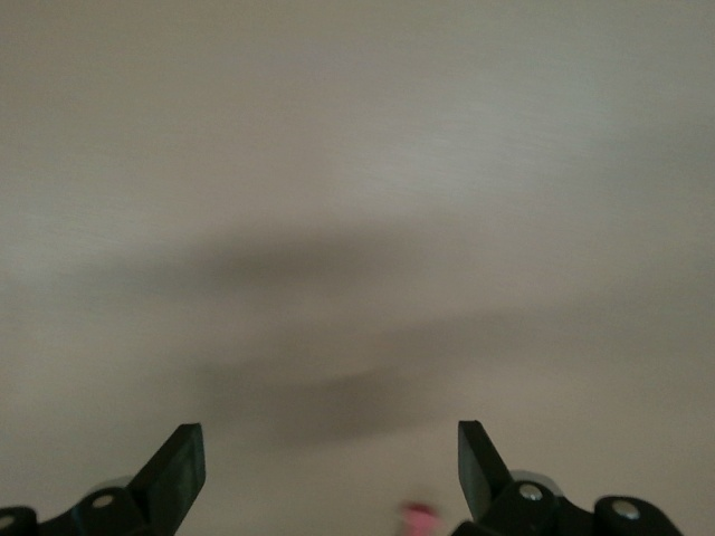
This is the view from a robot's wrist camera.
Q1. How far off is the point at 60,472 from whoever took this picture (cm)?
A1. Looks like 25.1 cm.

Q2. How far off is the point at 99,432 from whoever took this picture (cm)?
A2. Looks like 24.6 cm.

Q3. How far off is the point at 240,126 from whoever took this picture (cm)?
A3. Looks like 21.6 cm.

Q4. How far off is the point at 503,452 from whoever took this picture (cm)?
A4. Looks like 23.5 cm.

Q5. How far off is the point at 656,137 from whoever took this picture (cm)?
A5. Looks like 20.8 cm.

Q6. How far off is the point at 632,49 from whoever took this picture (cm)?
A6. Looks like 20.2 cm.

